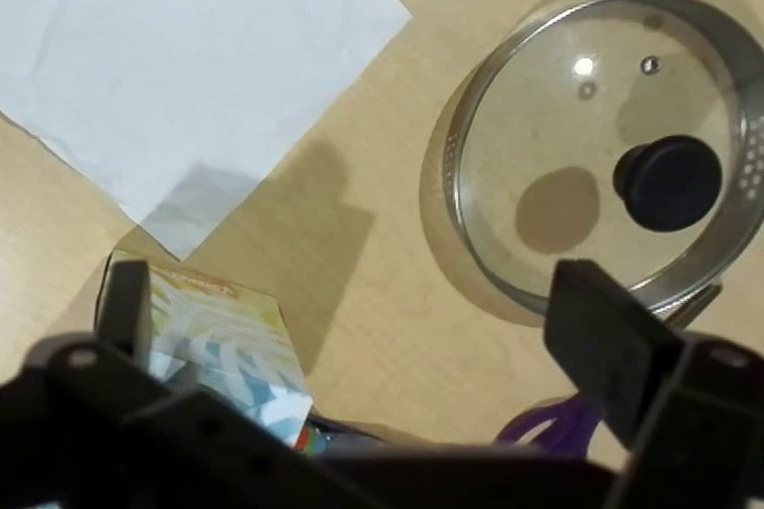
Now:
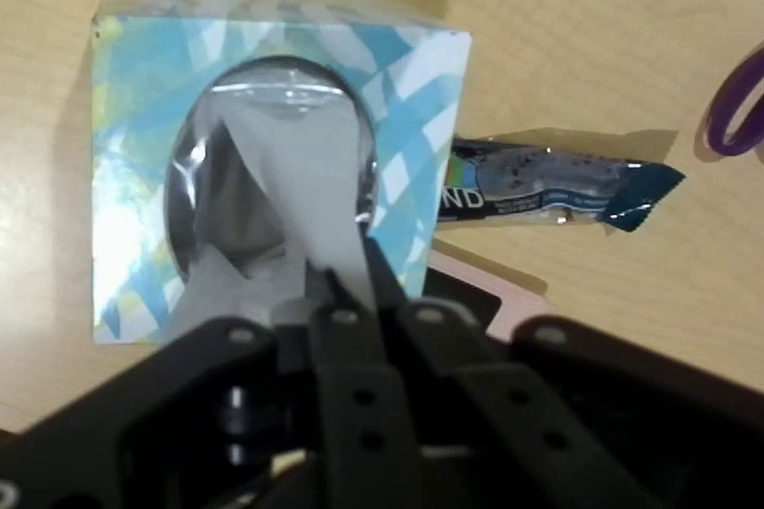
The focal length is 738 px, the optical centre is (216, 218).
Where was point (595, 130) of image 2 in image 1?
[415, 434]
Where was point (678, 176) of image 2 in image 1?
hidden
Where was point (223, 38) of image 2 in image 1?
[167, 366]
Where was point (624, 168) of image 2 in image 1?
hidden
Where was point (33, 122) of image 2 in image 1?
[24, 331]
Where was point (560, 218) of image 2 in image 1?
hidden
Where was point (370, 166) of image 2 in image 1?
hidden
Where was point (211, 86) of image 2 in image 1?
hidden
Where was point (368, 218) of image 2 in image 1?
hidden
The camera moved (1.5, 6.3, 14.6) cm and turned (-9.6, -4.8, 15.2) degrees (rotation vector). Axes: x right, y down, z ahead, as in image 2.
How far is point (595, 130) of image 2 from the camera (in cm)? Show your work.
Same point in image 1: (415, 434)
Lens distortion: small
Corrected for the turn = (415, 434) rotated by (9.6, 4.8, -15.2) degrees = (510, 243)
Disparity in y = 243 - 130 = 113 px
Pixels from centre = 243 - 218 = 25 px
Depth = (focal length * move down - pixels from centre * move ahead) / disparity = (738 * 6.3 - 25 * 14.6) / 113 = (4649.4 - 365) / 113 = 4284.4 / 113 = 37.9 cm
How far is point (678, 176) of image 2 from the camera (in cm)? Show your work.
Same point in image 1: hidden, so can't triangulate
Estimated depth ~ 36.2 cm
